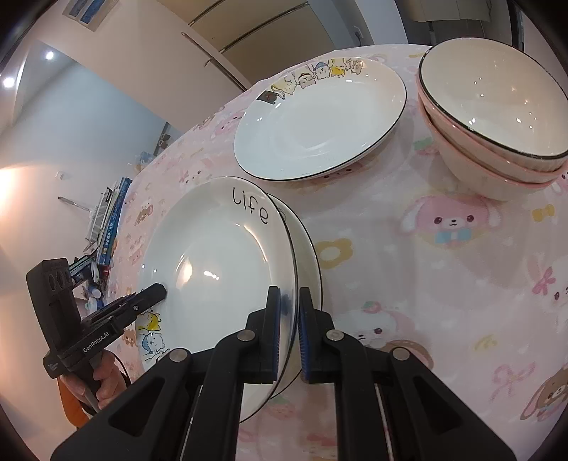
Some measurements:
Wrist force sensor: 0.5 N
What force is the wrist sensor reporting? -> The wrist sensor is reporting 0.5 N.
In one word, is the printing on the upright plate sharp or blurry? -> Sharp
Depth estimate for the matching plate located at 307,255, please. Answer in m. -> 0.131 metres
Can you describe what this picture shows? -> Black gripper fingers are around the edge of an upright white plate on a table with a pink cartoon-print cover, with another plate and a stack of bowls nearby, while a second hand-held gripper reaches in from the left.
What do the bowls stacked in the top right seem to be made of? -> Glazed ceramic or enamel
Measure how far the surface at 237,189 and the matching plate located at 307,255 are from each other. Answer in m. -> 0.084 metres
